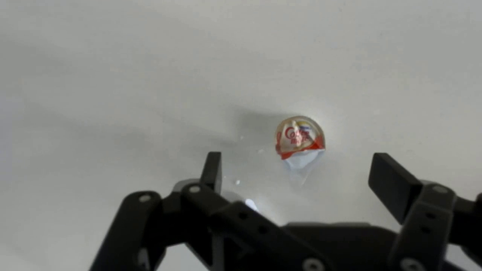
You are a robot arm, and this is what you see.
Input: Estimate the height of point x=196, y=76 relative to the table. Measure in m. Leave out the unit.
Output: 0.000
